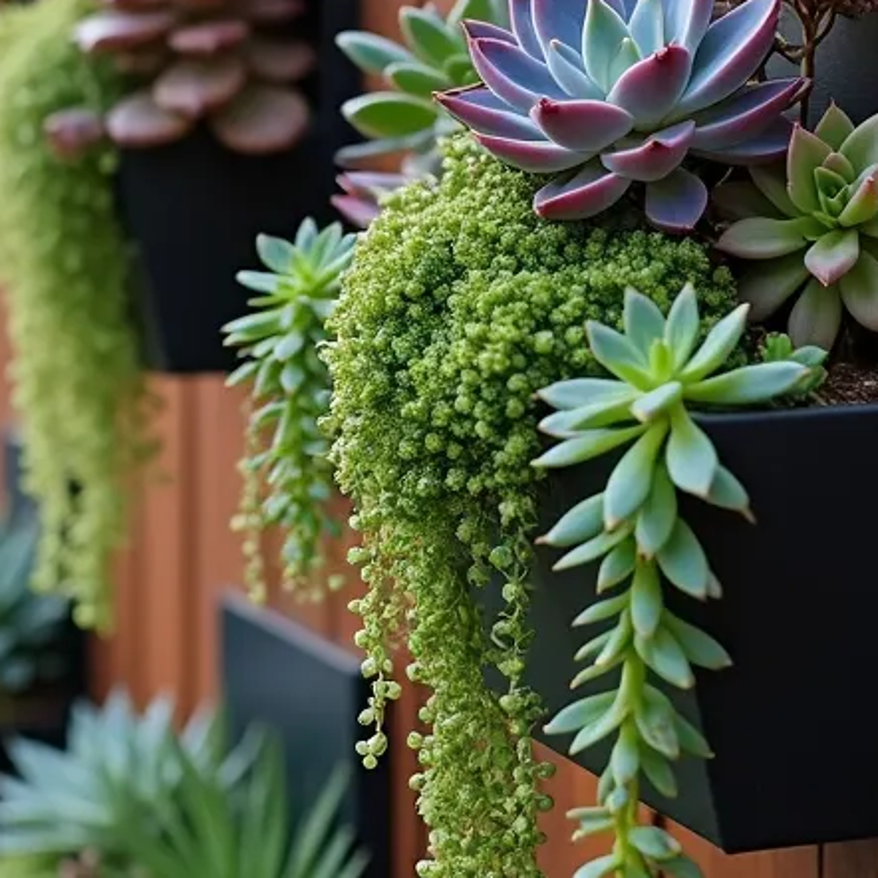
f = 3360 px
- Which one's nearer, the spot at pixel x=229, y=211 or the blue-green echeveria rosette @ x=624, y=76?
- the blue-green echeveria rosette @ x=624, y=76
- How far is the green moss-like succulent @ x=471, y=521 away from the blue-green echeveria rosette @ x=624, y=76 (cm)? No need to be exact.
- Just about 13 centimeters.
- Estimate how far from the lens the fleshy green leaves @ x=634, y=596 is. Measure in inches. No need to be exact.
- I'd estimate 35 inches.
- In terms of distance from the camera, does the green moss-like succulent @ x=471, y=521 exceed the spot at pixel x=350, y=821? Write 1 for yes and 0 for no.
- 0
